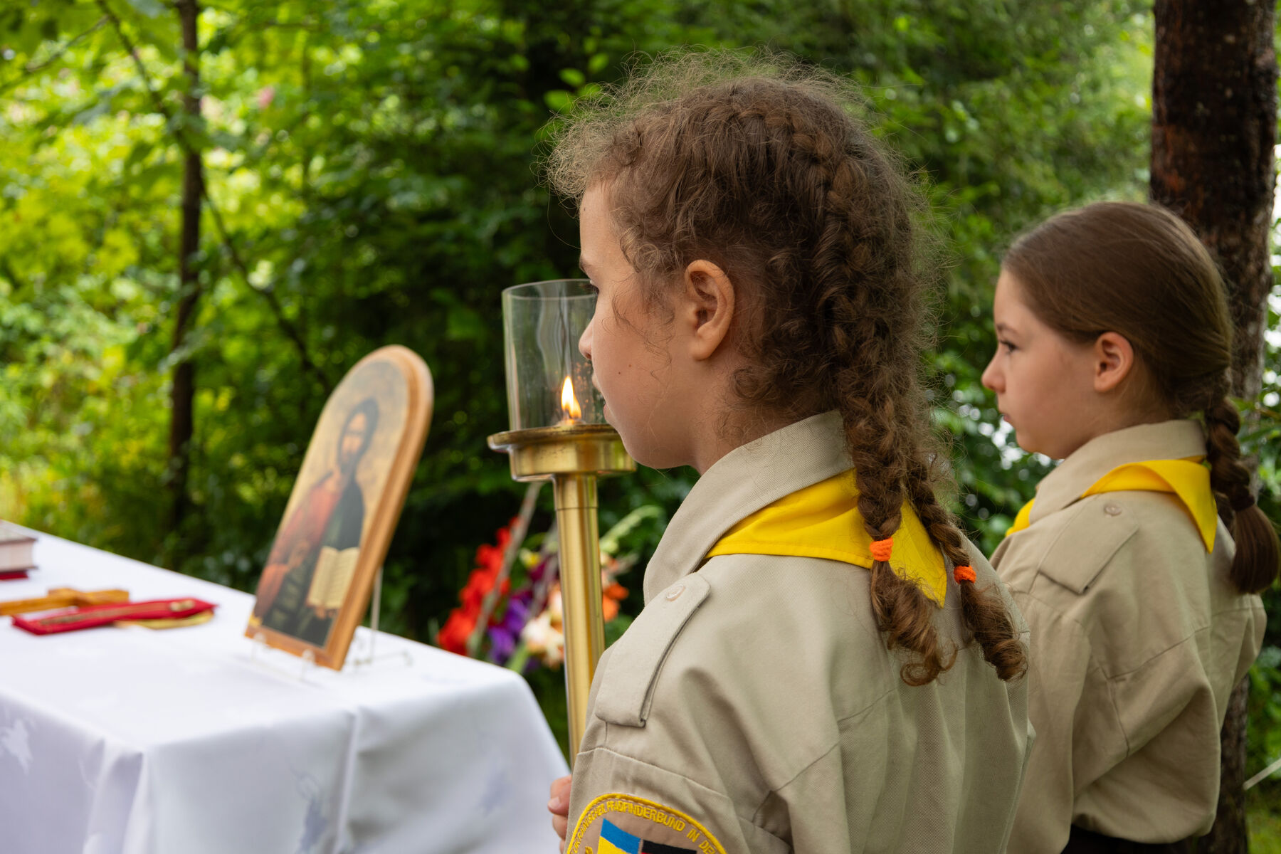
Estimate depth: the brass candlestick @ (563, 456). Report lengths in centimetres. 113.6 cm
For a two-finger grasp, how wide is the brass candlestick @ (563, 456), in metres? 0.099 m
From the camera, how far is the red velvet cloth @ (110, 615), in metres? 1.793 m
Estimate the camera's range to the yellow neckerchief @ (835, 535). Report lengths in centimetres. 94.7 cm
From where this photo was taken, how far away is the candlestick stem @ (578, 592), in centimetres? 112.7 cm
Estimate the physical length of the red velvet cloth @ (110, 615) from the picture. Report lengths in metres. 0.237 m
